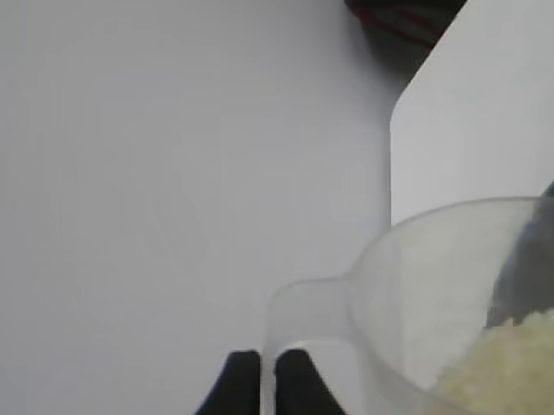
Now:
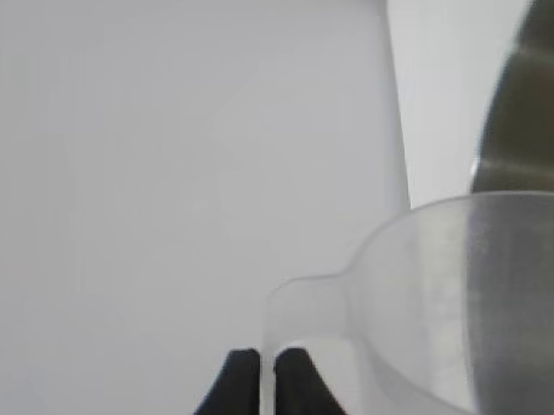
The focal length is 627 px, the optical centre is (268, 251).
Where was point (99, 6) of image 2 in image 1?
[123, 87]
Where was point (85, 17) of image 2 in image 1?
[109, 96]
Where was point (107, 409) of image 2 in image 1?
out of view
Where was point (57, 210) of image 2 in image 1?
[61, 277]
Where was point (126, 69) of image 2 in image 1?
[142, 149]
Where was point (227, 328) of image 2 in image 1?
hidden
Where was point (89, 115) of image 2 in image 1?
[102, 189]
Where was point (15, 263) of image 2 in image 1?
[13, 326]
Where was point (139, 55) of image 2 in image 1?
[155, 137]
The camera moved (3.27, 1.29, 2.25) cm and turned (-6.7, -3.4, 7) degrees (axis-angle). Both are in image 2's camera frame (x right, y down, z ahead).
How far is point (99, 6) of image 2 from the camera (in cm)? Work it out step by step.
Same point in image 1: (123, 87)
Lens distortion: small
With the camera's turn undone = (123, 87) rotated by (6.7, 3.4, -7) degrees = (133, 26)
Parallax in x = 133 - 99 = 34 px
Pixels from centre = 133 - 268 = -135 px
Depth = (focal length × move right - pixels from centre × move ahead) / parallax = (627 × 3.27 - (-135) × 2.25) / 34 = (2050.29 - (-303.75)) / 34 = 2354.04 / 34 = 69.2 cm
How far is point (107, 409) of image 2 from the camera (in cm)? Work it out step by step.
Same point in image 1: out of view, so can't triangulate
Estimated depth ≈ 46.7 cm
